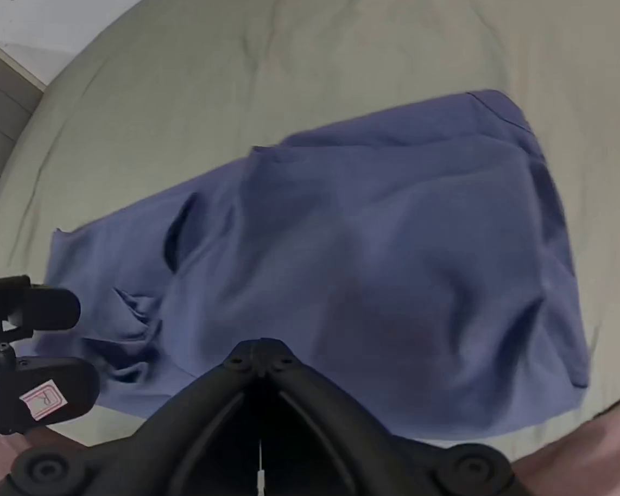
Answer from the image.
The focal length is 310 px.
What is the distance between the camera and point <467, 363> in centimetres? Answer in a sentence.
Point <467, 363> sits 13.1 centimeters from the camera.
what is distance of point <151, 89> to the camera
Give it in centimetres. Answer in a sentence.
The range from the camera to point <151, 89> is 34.2 centimeters.
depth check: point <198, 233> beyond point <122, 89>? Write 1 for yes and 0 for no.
0
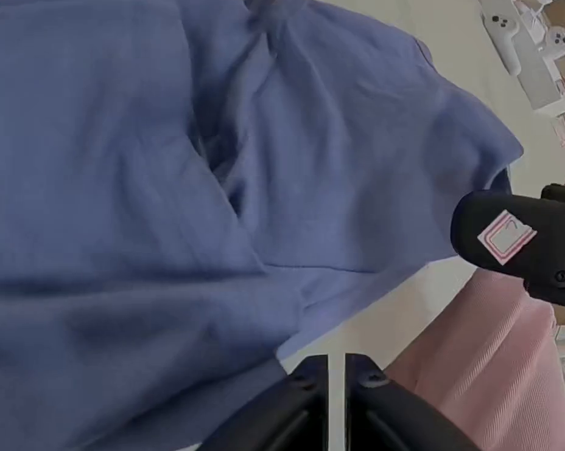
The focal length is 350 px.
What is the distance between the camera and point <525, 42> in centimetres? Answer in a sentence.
Point <525, 42> sits 47.4 centimeters from the camera.
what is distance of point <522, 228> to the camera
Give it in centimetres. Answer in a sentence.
The range from the camera to point <522, 228> is 12.1 centimeters.
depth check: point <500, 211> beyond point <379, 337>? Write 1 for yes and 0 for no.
0
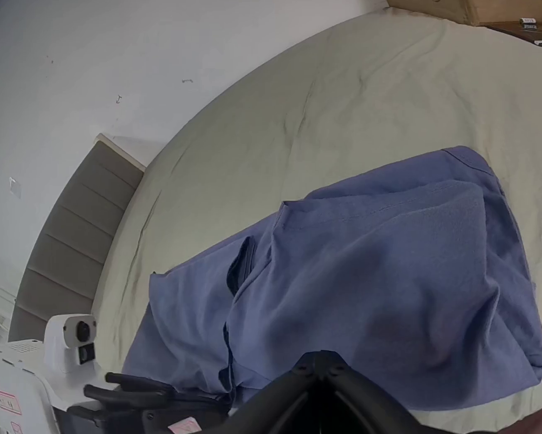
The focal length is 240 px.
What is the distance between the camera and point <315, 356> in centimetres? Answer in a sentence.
Point <315, 356> sits 8.8 centimeters from the camera.
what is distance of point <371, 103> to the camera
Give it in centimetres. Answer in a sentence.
The range from the camera to point <371, 103> is 27.7 centimeters.
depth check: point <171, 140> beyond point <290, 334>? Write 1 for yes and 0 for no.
1
